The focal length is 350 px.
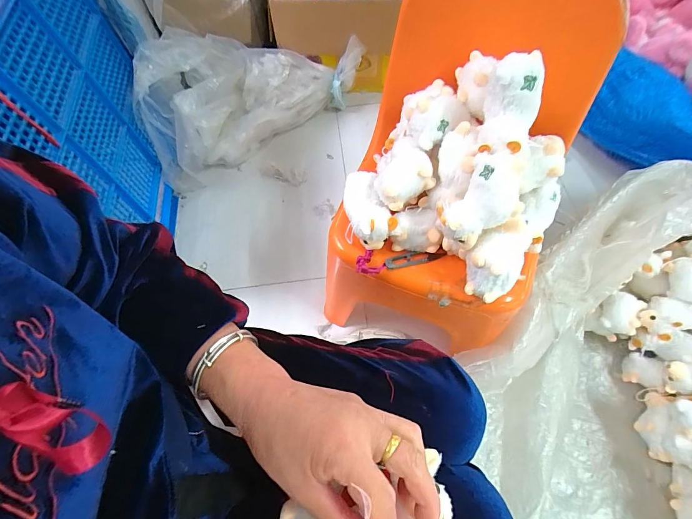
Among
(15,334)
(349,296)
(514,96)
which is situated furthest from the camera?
(349,296)

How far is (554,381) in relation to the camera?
61.5 cm

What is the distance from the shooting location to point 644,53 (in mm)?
941

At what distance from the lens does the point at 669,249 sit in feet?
2.341

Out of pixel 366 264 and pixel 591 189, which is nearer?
pixel 366 264

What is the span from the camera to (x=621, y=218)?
0.708m

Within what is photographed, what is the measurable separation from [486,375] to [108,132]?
90.9 centimetres

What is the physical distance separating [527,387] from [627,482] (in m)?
0.297

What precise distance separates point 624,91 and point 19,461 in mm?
1290

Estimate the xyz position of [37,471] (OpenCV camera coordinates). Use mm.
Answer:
(-168, 116, 190)

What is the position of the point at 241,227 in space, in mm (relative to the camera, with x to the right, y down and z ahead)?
(-308, -95, 1028)

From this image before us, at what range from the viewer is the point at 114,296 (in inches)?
12.00

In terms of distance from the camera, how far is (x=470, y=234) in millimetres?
441

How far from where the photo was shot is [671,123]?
82.3cm

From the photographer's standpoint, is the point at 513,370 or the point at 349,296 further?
the point at 349,296

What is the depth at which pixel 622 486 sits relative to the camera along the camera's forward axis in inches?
26.35

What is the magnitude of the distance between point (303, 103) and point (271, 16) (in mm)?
236

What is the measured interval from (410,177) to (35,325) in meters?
0.412

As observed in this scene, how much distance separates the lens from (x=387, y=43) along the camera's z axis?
1009 mm

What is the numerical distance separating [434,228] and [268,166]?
0.664m

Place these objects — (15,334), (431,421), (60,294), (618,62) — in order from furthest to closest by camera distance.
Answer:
1. (618,62)
2. (431,421)
3. (60,294)
4. (15,334)

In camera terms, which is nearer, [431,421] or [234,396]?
[234,396]

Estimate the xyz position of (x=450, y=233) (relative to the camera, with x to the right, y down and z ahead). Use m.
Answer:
(0.136, -0.034, 0.452)
